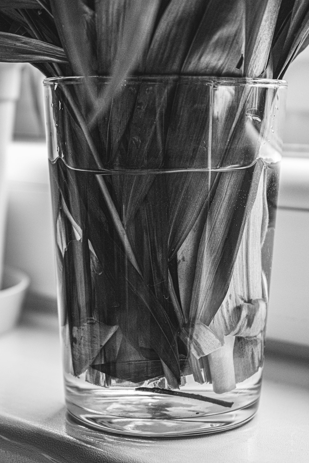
Distance between the glass base at (163, 409) and the glass rim at (172, 77) please
A: 6 cm
B: 12 cm
C: 1 cm
D: 3 cm
Answer:
B: 12 cm
For this image, is the clear glass tumbler less than 70 cm away from the camera?
A: No
B: Yes
Answer:
B: Yes
How far back from the lens is the leaf at (132, 291)?
A: 14 cm
B: 31 cm
C: 139 cm
D: 65 cm
Answer:
B: 31 cm
What's the range from the camera to the glass base at (163, 409)?
A: 130 cm
B: 50 cm
C: 31 cm
D: 81 cm
Answer:
C: 31 cm
